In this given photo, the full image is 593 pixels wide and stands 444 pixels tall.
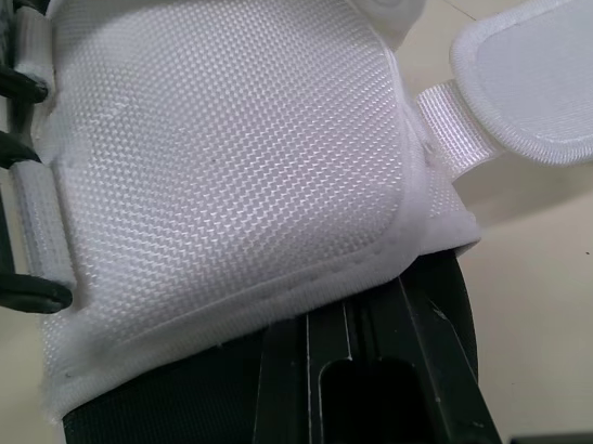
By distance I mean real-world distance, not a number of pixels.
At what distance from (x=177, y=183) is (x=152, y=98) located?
2.0 cm

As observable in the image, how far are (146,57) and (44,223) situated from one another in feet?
0.121

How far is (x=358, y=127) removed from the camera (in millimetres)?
78

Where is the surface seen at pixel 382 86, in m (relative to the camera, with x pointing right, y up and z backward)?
(0.018, 0.028, -0.086)

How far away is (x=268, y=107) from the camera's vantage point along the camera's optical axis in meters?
0.077

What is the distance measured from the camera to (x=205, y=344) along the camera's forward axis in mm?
70

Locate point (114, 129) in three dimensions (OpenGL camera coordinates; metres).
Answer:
(-0.034, 0.017, -0.080)

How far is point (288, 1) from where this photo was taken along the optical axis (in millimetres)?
90

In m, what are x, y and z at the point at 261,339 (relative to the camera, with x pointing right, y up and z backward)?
(-0.006, -0.019, -0.070)

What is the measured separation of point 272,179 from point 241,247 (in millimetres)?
12

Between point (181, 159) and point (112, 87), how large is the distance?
0.024m

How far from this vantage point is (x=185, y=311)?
6.7 cm

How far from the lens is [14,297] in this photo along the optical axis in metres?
0.064

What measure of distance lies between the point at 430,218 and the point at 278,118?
3.3 centimetres

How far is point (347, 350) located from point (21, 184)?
62mm

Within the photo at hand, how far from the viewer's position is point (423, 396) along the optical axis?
0.180 feet

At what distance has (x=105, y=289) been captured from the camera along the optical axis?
0.071m

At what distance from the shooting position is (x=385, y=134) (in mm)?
79
